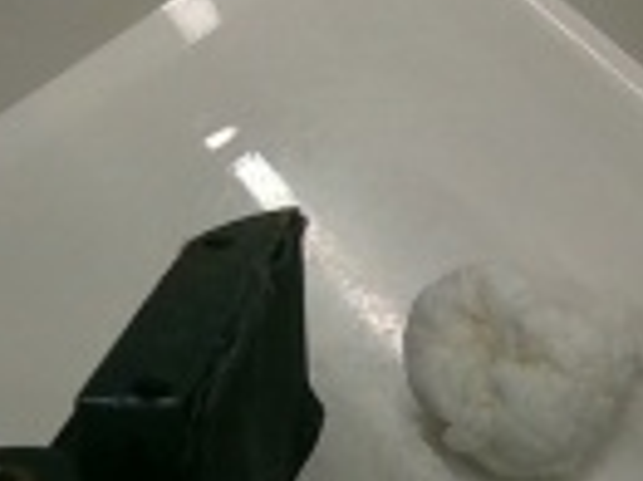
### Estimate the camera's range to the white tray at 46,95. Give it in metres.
0.151

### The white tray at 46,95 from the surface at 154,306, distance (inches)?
3.1

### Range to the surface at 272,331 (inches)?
3.4

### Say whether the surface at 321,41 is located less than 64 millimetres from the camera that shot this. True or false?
false

